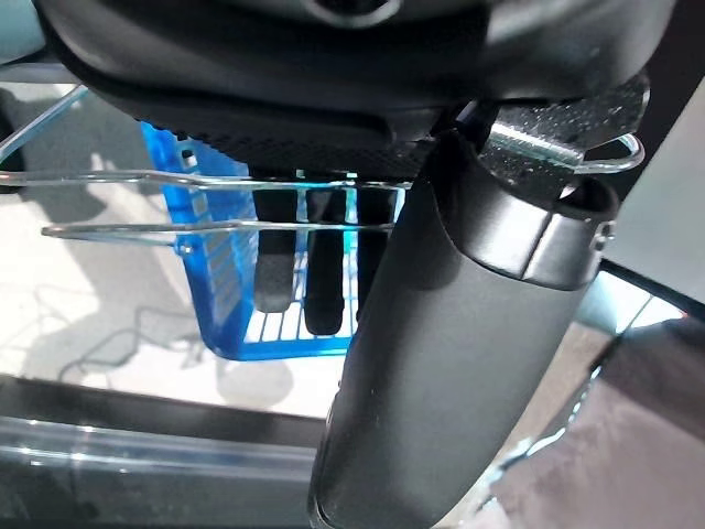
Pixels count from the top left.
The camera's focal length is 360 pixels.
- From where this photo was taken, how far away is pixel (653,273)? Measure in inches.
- About 19.3 inches.
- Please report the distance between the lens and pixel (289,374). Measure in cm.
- About 73.2 centimeters from the camera.
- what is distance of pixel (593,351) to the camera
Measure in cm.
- It's about 70.1 centimeters away.
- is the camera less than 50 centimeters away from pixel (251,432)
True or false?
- false
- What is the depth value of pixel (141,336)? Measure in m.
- The depth is 0.627 meters.
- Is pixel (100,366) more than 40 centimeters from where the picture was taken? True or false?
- true
